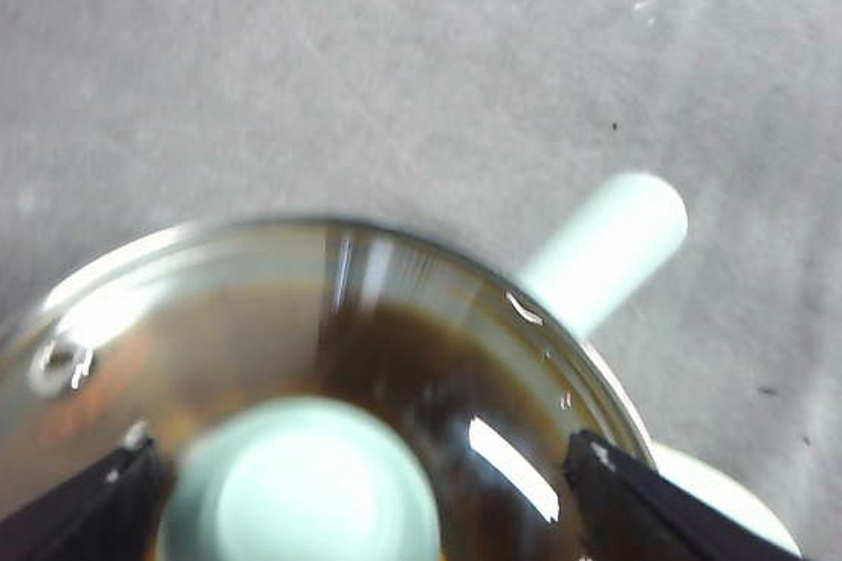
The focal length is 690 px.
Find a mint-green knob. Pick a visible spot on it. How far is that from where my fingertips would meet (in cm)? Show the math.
Where the fingertips would meet: at (370, 455), depth ≈ 12.3 cm
Mint-green knob: at (300, 526), depth ≈ 10.9 cm
Ahead = object depth − fingertip depth = 10.9 − 12.3 = -1.4 cm
Right of the fingertips ≈ -1.1 cm
Down from the fingertips ≈ 0.8 cm
Total distance = √(ahead² + right² + down²) = √((-1.4)² + (-1.1)² + 0.8²) = 2.0 cm
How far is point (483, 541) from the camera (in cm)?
16.3
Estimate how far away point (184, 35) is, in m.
0.386
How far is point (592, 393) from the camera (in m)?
0.167
